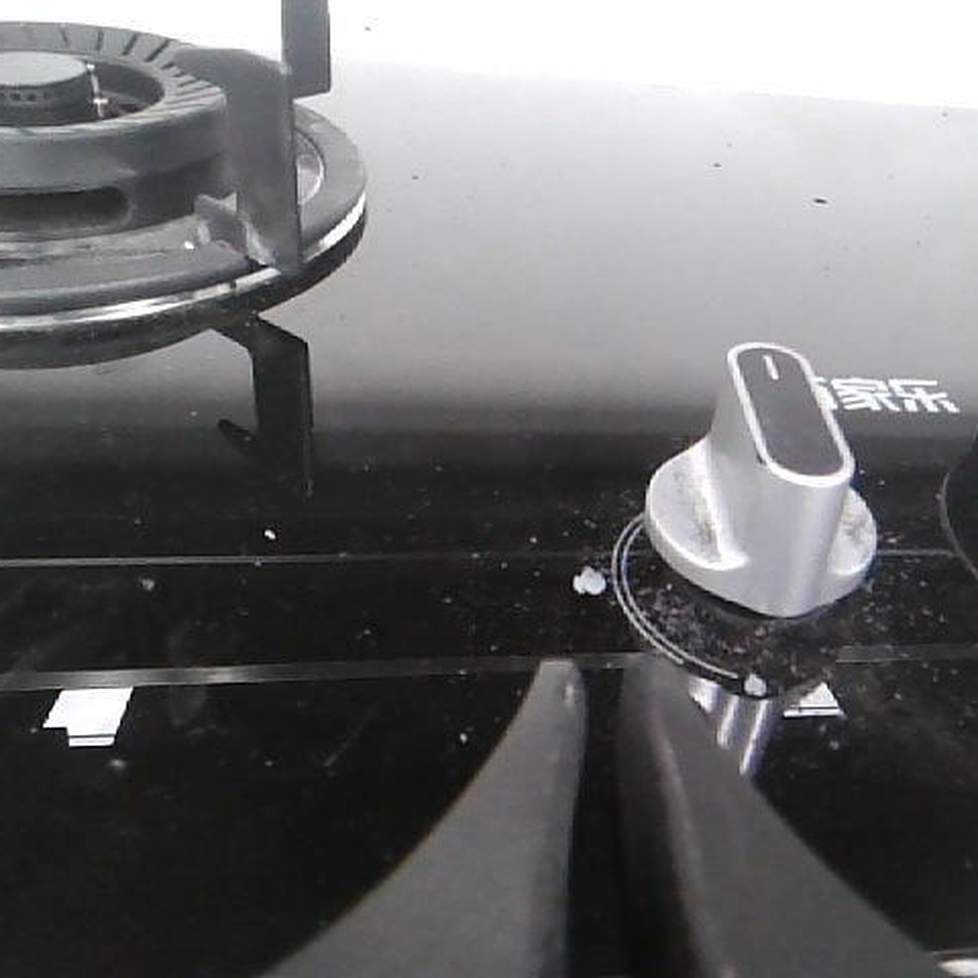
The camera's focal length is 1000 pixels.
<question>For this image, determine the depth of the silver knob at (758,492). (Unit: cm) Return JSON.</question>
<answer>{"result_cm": 16.6}</answer>
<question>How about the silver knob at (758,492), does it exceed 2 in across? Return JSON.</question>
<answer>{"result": false}</answer>
